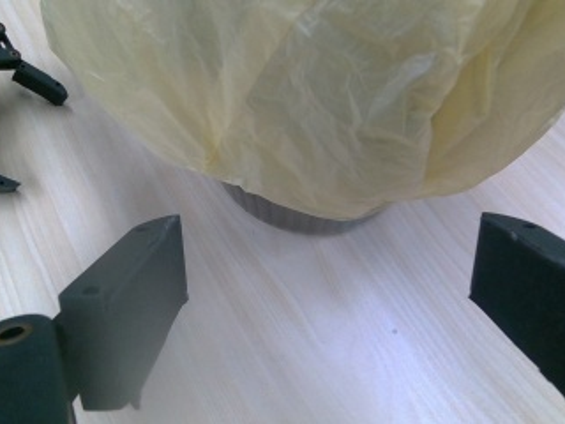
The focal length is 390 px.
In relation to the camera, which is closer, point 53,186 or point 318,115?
point 318,115

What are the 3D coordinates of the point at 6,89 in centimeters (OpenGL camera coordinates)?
(-25.6, 11.4, -36.1)

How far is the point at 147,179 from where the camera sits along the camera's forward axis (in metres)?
0.324

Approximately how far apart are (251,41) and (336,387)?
22.8cm

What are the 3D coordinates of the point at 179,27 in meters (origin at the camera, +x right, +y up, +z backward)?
(-0.034, 0.060, -0.125)

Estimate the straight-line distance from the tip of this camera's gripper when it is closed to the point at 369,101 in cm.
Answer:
4.4

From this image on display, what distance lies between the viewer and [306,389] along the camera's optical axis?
25.9cm

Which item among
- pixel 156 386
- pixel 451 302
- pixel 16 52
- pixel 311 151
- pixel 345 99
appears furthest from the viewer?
pixel 16 52

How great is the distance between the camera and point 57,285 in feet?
0.945

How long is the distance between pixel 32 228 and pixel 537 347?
33.8cm

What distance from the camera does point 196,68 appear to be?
133 mm

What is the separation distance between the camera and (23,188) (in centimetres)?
32.0

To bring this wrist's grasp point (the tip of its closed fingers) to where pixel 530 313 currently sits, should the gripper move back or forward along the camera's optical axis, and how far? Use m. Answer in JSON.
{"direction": "back", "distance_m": 0.035}

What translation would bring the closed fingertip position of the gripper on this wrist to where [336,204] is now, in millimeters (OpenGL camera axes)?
(11, 10, -52)

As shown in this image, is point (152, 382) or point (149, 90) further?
point (152, 382)

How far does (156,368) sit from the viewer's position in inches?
10.40

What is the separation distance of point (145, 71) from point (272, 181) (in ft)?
0.205

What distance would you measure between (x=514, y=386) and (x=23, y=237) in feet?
1.245

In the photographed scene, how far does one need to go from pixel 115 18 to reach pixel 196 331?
20.8 cm

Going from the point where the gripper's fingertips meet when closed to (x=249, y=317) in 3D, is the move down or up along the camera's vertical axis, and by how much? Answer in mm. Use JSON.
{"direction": "down", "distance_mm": 70}

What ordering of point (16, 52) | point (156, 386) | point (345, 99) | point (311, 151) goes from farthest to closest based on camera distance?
point (16, 52) > point (156, 386) > point (311, 151) > point (345, 99)

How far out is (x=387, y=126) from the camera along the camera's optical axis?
122 mm

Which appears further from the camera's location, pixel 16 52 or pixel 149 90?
pixel 16 52

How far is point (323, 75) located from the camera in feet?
0.380

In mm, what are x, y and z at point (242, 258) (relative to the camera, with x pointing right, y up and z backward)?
(-30, -36, -296)

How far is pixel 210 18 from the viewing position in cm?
12.0

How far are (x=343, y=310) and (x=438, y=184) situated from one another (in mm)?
150
